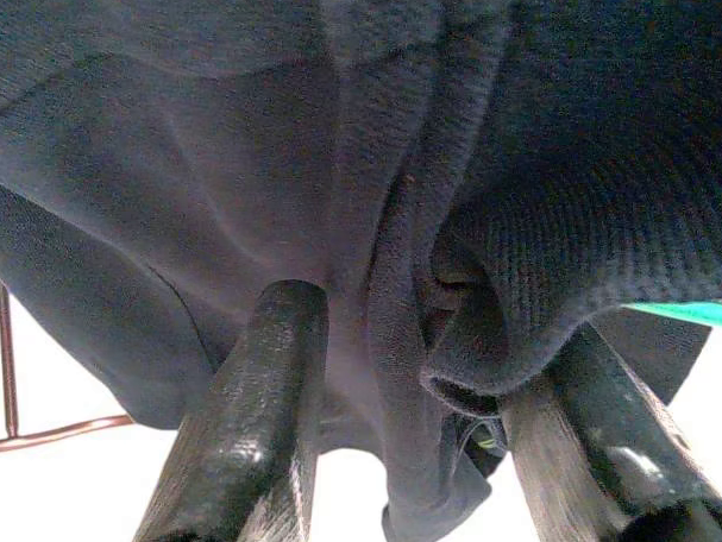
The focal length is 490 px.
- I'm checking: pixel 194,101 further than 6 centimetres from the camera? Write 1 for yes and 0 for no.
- 1
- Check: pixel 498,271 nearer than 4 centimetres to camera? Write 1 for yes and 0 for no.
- 0
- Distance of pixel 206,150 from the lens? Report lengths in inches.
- 3.5 inches
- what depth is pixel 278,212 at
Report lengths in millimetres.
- 98 millimetres
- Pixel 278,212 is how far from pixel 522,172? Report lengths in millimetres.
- 50 millimetres
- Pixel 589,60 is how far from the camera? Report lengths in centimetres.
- 5.8 centimetres
